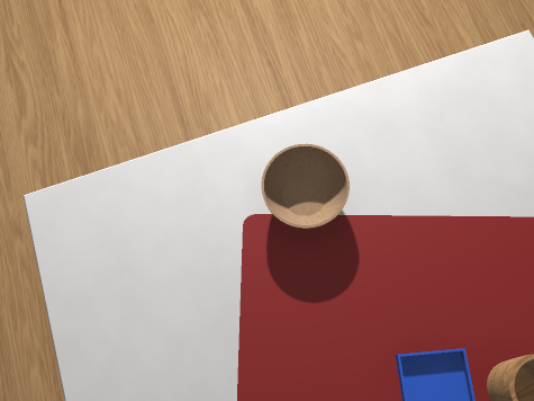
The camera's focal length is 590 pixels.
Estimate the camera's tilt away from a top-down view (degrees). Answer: 16°
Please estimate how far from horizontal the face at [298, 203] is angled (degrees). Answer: 0°
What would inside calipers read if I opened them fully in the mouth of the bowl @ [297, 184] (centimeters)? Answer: 10.0 cm
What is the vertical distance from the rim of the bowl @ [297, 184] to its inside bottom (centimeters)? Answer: 3.9 cm
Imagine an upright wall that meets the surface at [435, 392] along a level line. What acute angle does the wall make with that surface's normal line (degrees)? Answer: 0°
